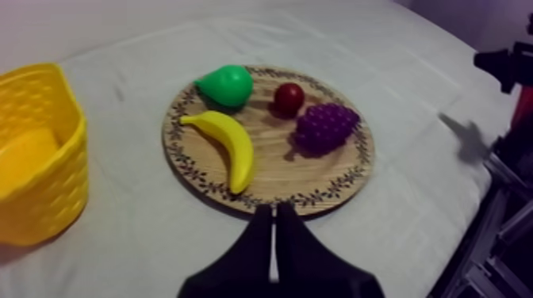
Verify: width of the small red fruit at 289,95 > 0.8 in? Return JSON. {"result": true}
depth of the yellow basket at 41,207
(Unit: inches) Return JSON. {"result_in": 9.7}
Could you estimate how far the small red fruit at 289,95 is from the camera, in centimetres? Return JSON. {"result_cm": 47.3}
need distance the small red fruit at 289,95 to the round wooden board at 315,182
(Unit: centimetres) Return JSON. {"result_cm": 14.8}
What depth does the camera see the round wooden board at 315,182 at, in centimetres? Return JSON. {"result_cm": 40.5}
